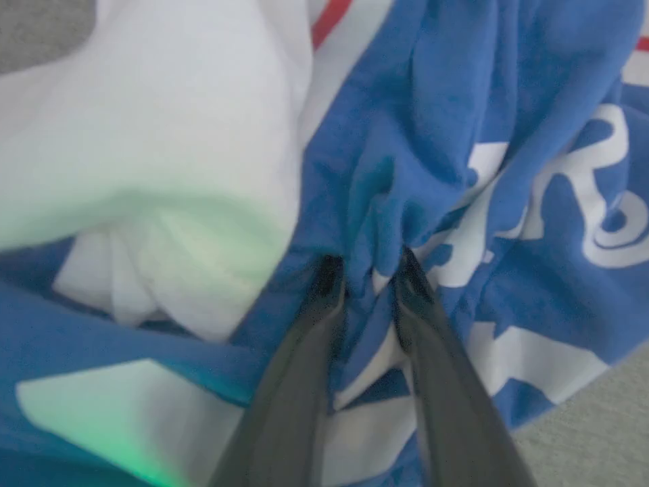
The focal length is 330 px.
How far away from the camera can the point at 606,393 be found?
91mm

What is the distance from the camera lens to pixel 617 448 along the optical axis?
0.09 meters

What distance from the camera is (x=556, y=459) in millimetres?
91

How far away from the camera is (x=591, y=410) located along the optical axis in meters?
0.09

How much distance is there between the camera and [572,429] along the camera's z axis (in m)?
0.09

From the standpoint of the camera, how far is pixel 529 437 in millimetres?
91

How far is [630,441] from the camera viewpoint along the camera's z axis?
90 millimetres
